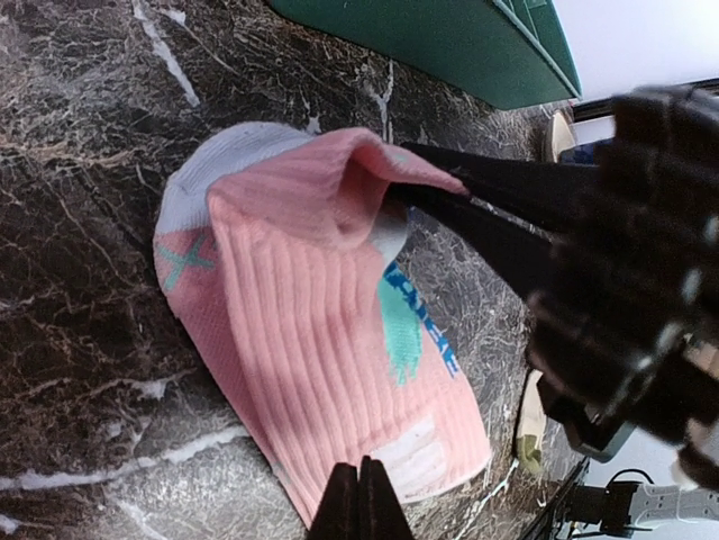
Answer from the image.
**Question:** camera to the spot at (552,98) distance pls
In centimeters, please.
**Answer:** 28 centimeters

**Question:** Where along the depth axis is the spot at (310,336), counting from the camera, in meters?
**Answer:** 0.11 meters

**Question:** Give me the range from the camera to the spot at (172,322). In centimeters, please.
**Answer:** 12 centimeters

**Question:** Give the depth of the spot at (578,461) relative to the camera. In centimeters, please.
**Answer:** 55 centimeters

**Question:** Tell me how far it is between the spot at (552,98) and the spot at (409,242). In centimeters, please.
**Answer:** 21 centimeters

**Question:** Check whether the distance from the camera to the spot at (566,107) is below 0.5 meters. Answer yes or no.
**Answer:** no

